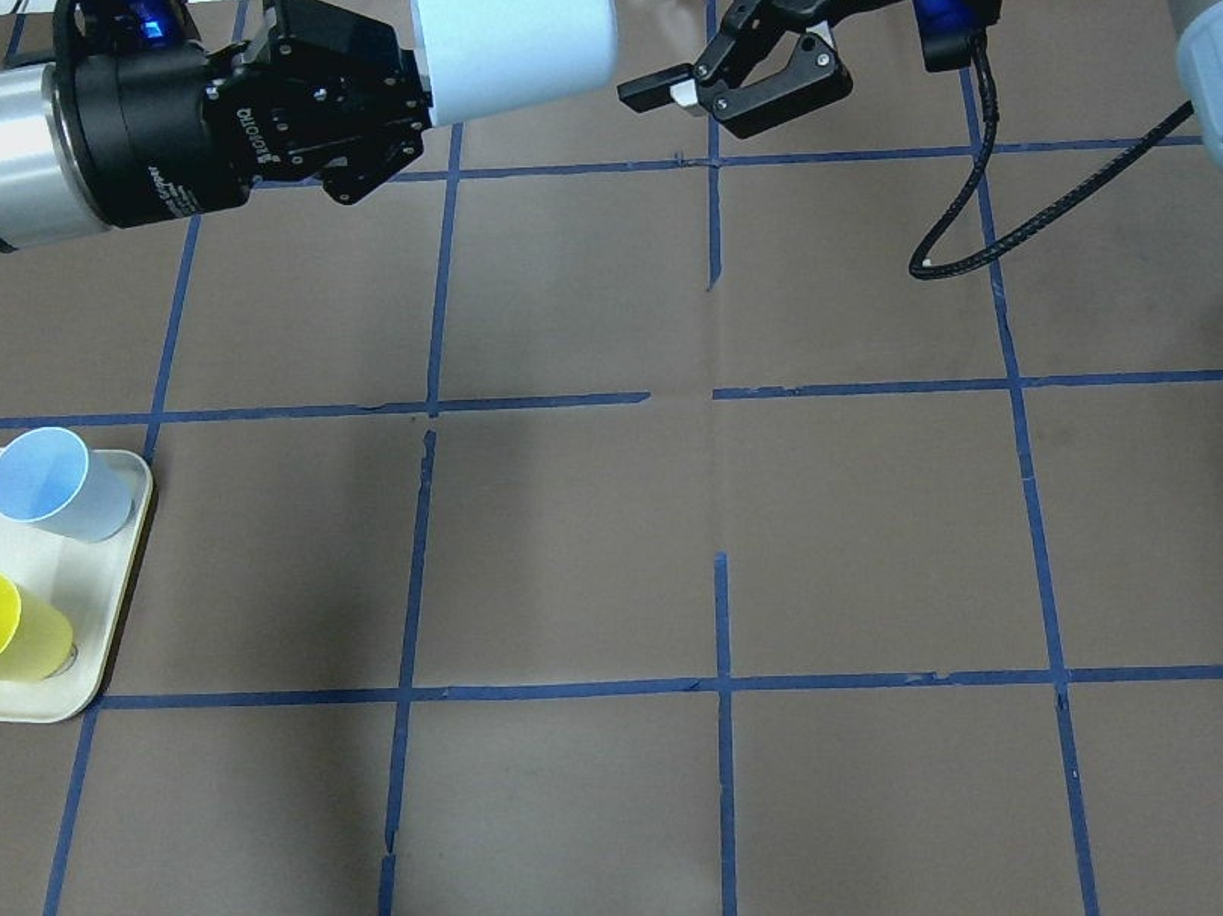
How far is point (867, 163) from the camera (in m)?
0.97
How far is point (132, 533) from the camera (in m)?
0.86
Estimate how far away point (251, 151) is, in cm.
48.5
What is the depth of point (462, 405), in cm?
89.7
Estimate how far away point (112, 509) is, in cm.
84.0
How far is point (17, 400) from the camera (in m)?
0.92
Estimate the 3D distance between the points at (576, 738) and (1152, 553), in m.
0.46
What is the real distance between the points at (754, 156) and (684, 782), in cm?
55.6
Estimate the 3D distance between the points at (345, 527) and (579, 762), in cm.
27.0
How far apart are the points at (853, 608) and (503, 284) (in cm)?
41.7
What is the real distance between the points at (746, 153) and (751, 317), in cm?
17.7
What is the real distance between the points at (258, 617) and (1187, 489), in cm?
73.6
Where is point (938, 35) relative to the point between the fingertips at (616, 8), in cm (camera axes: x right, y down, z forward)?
15.3, 1.3, -0.1
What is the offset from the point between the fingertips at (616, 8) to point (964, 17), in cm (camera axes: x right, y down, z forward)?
16.6, 0.5, -0.1
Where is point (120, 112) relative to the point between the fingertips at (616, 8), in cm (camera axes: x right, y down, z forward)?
-20.0, 6.9, -6.8
